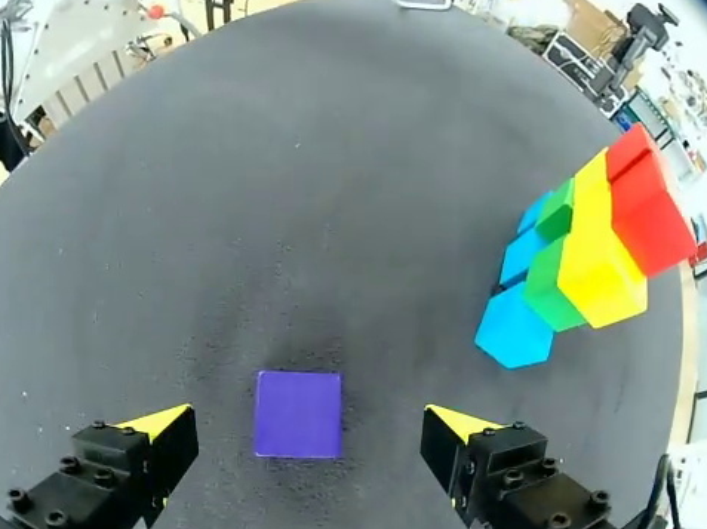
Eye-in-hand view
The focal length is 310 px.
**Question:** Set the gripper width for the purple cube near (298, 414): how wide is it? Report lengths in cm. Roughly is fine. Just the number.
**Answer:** 3

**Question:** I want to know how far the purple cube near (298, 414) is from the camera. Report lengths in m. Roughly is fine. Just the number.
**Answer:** 0.10

